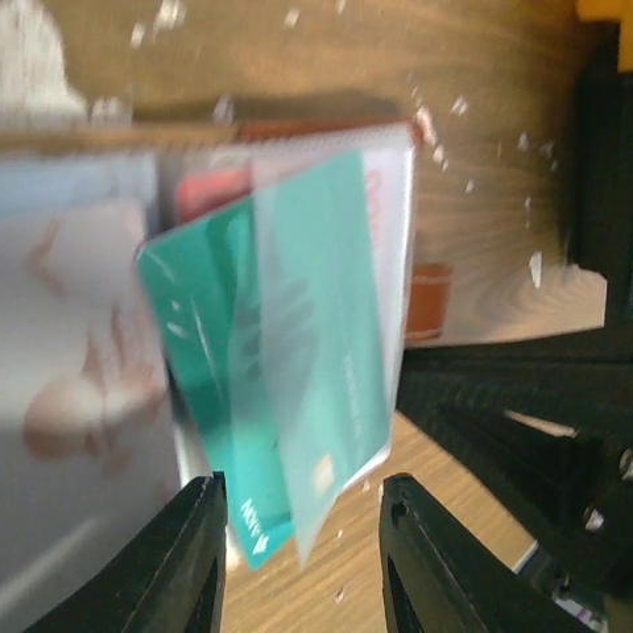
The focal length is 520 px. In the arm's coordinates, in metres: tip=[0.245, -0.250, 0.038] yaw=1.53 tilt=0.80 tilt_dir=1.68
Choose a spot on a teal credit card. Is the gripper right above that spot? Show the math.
Teal credit card: pixel (261, 290)
Where the gripper would land: (245, 470)
Offset right in the image ≈ 0.004 m
Offset up in the image ≈ 0.038 m
Image right, in the arm's axes = (cos(yaw), sin(yaw)) = (cos(1.53), sin(1.53)) = (0.041, 0.999)
Image up, in the arm's axes = (-sin(yaw), cos(yaw)) = (-0.999, 0.041)
Move = offset right × image right + offset up × image up = 0.004 × (0.041, 0.999) + 0.038 × (-0.999, 0.041) = (-0.038, 0.006) m
Goal = tip + move = (0.245, -0.250) + (-0.038, 0.006) = (0.207, -0.244) m
Length of the move = √((-0.038)² + 0.006²) = 0.038 m
Lined up (within 0.02 m)? 0.038 ≥ 0.02, so no
